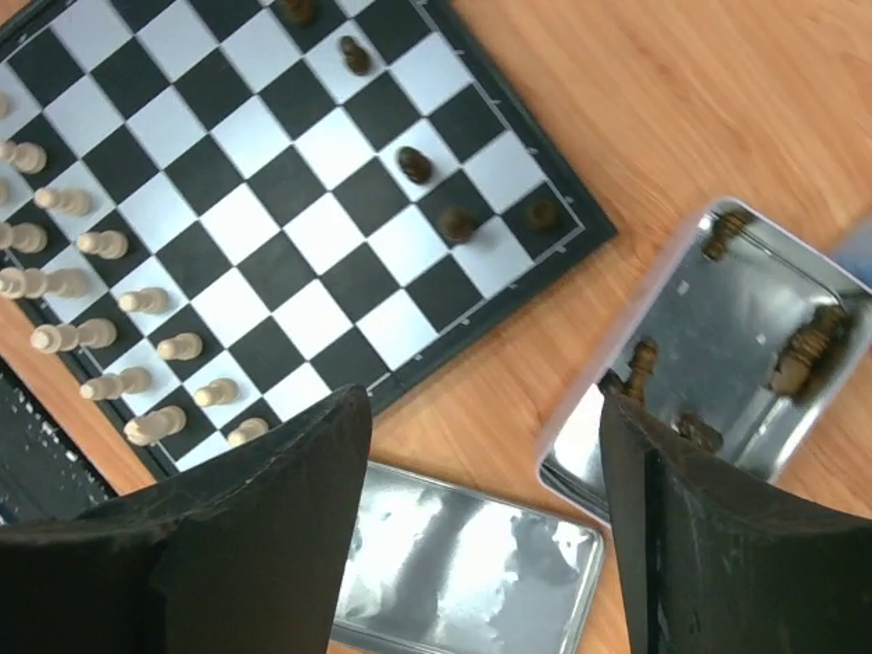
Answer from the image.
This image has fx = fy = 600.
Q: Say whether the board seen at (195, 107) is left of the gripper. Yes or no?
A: yes
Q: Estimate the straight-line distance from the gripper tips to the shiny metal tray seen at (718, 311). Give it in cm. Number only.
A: 26.4
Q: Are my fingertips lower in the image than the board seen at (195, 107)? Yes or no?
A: yes
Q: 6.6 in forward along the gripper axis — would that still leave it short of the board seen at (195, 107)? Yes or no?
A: yes
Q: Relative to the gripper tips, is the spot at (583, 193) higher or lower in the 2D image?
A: higher
